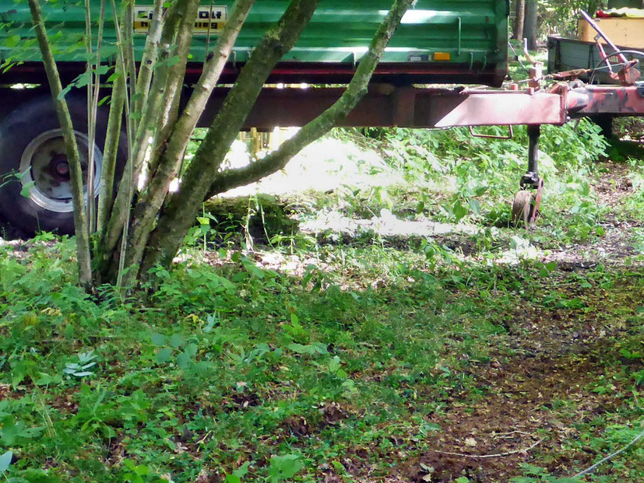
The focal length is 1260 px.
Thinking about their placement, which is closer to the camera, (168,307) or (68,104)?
(168,307)

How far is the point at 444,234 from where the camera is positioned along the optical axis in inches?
358

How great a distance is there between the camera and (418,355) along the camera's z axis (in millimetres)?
5998

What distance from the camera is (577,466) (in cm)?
459

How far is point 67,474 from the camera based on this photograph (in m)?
4.17

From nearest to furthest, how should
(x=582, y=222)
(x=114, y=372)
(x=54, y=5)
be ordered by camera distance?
(x=114, y=372), (x=54, y=5), (x=582, y=222)

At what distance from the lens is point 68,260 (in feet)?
22.2

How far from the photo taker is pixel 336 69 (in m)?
8.92

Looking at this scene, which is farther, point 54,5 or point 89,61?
point 54,5

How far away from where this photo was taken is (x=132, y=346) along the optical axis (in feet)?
18.1

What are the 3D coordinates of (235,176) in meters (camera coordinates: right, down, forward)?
(-0.44, -0.33, 6.48)

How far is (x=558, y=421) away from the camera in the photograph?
5155 millimetres

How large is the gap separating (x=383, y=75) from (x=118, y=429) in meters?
4.93

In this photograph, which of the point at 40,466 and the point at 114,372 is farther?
the point at 114,372

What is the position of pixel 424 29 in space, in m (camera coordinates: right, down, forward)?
(0.73, -1.50, 8.93)

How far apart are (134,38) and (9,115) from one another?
1435mm

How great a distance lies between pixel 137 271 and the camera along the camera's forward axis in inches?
248

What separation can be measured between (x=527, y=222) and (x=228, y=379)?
4.83 m

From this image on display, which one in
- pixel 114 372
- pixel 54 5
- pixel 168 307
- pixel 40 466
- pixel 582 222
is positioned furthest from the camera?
pixel 582 222

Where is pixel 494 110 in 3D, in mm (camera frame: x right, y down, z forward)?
(1247, -945, 9057)

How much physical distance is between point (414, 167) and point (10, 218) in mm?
3862

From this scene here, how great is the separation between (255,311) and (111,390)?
1486 mm

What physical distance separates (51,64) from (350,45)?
3248 millimetres
